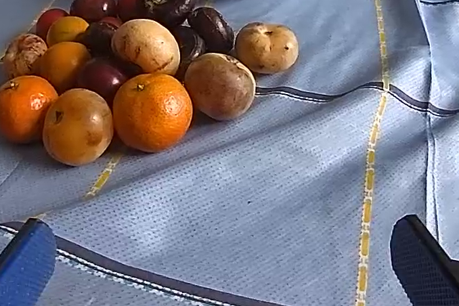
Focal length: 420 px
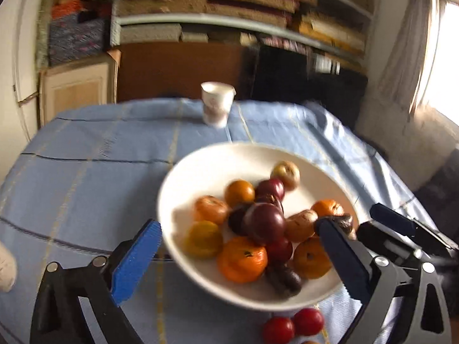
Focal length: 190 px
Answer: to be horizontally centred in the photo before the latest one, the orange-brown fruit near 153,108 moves right.
